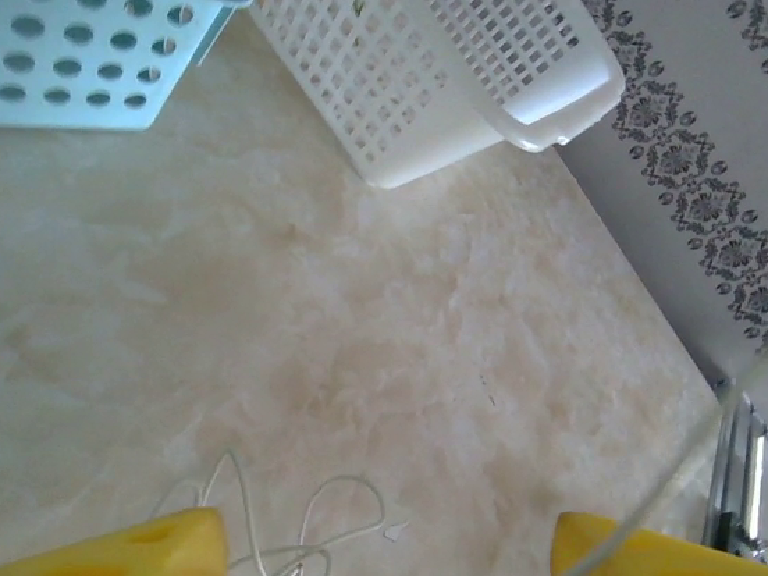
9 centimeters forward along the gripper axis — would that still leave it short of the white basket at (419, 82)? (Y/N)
Y
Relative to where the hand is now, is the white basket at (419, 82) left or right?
right
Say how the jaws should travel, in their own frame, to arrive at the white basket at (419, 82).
1.4 centimeters right, 6.7 centimeters up, 21.6 centimeters forward
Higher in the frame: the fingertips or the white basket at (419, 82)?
the white basket at (419, 82)
